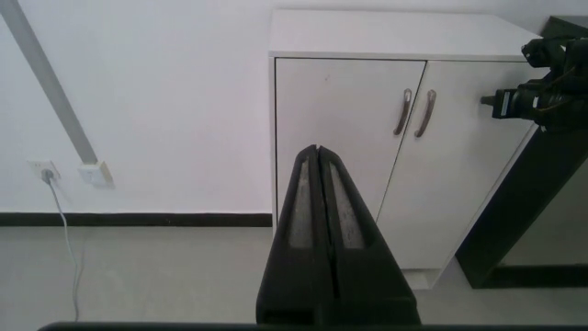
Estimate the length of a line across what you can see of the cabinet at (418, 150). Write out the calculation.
Actual span ≈ 44.7 cm
Opposite edges: (272, 147), (518, 153)
Apparent span = √((518 − 272)² + (153 − 147)²) = 246 px
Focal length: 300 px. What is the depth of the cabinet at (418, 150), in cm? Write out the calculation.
Distance = focal length × actual span / apparent span = 300 × 44.7 / 246 = 54.5 cm
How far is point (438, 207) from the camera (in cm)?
63.6
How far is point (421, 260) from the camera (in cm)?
77.8
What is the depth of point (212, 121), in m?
0.760
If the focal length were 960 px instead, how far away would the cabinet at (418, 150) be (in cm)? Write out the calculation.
Distance = focal length × actual span / apparent span = 960 × 44.7 / 246 = 174.4 cm
